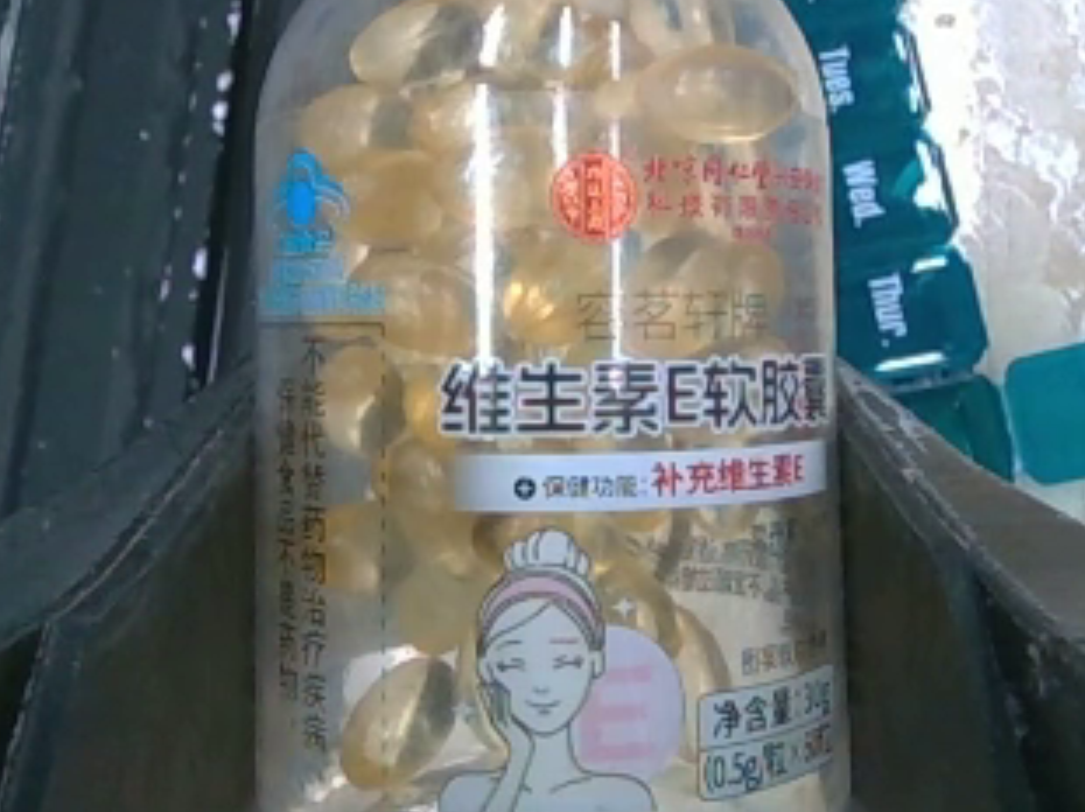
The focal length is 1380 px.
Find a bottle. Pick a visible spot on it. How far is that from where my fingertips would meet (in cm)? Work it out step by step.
Where the fingertips would meet: at (553, 383), depth ≈ 14.9 cm
Bottle: at (551, 544), depth ≈ 9.7 cm
Ahead = object depth − fingertip depth = 9.7 − 14.9 = -5.2 cm
Right of the fingertips ≈ 0.0 cm
Down from the fingertips ≈ 0.5 cm
Straight-line distance = √(ahead² + right² + down²) = √((-5.2)² + 0.0² + 0.5²) = 5.2 cm
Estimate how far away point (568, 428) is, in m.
0.098
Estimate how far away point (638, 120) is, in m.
0.104
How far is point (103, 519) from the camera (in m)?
0.095
